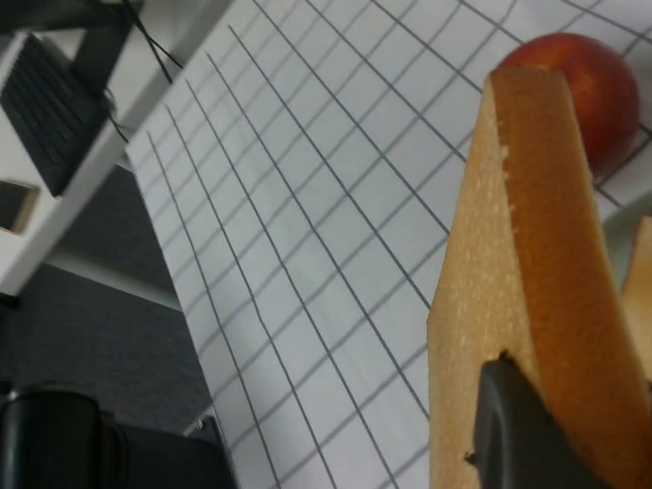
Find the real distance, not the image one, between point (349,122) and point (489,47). ~5.0 inches.
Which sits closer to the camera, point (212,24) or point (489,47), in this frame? Point (489,47).
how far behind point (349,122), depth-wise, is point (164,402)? ~39.6 inches.
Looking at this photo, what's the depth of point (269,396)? ~18.6 inches.
